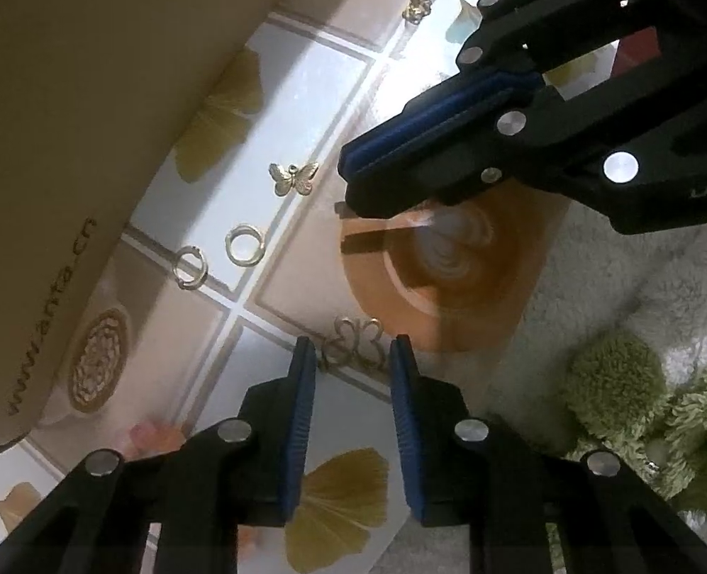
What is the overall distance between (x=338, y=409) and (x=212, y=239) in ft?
0.226

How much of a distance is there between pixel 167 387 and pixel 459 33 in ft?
0.540

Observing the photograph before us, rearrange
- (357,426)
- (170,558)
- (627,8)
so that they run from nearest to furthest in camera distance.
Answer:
(170,558)
(627,8)
(357,426)

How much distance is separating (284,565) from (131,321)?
0.102 metres

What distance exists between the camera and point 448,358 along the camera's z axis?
0.442 feet

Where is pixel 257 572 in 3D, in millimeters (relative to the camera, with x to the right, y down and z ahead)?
(-34, 105, 131)

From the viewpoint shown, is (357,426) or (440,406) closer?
(440,406)

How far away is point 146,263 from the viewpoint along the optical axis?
14.0 cm

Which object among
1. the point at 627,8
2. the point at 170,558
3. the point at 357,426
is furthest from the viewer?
the point at 357,426

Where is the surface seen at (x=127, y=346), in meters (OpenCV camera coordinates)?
(-0.079, 0.023, 0.138)

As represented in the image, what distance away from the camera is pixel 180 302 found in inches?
5.46

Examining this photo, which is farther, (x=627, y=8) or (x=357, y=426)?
(x=357, y=426)

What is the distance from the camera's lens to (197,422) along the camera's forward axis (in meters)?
0.135

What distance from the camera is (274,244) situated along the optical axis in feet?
0.453

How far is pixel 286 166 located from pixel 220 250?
35 mm

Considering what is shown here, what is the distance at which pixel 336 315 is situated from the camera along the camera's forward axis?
13.6cm

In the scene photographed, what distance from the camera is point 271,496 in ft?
0.231

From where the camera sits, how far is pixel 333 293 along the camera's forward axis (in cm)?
13.7

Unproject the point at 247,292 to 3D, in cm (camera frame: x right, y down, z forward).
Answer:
(-3.4, 0.2, 13.8)

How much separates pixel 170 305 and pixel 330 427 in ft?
0.219

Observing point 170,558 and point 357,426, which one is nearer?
point 170,558

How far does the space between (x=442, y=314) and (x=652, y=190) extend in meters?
0.078

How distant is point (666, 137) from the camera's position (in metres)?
0.070
